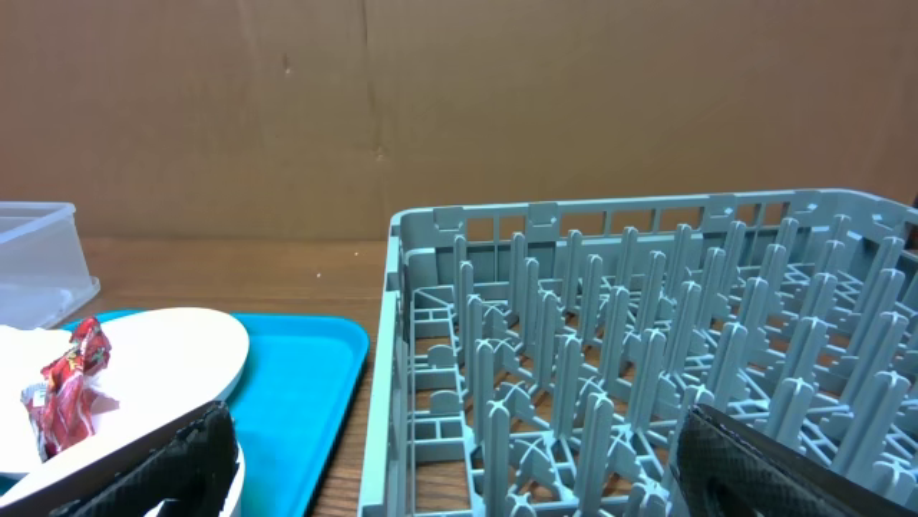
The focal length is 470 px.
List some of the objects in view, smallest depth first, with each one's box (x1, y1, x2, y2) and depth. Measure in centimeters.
1. red candy wrapper: [22, 317, 110, 461]; 30.4 cm
2. gray plastic dish rack: [359, 190, 918, 516]; 34.9 cm
3. blue plastic tray: [228, 313, 369, 517]; 35.8 cm
4. white plate: [0, 309, 248, 507]; 39.5 cm
5. clear plastic container: [0, 202, 100, 329]; 45.7 cm

